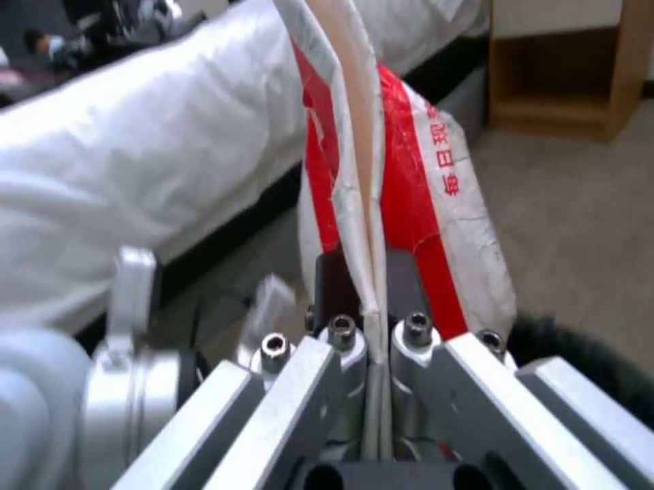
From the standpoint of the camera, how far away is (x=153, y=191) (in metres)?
0.64

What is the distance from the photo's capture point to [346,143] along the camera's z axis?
0.401ft

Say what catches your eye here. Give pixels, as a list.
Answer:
- packet (387, 205)

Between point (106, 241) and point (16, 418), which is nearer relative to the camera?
point (16, 418)

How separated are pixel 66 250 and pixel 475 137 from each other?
52.61 inches

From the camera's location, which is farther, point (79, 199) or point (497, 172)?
point (497, 172)

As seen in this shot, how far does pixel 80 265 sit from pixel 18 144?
0.17 metres

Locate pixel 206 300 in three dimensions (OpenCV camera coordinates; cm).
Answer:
(-33.3, 11.0, 89.3)

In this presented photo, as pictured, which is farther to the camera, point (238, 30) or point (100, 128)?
point (238, 30)

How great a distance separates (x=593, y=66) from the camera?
1.23m

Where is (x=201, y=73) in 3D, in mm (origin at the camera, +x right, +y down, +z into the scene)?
(-261, -266, 675)

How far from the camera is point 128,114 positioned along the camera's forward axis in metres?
0.61

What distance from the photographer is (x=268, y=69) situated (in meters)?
0.74

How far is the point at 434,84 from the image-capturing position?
115.7 centimetres

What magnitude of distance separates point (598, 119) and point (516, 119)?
10.29 inches

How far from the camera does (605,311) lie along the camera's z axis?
2.239 feet

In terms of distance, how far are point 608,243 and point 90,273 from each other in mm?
1140

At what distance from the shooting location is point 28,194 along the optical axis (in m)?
0.55
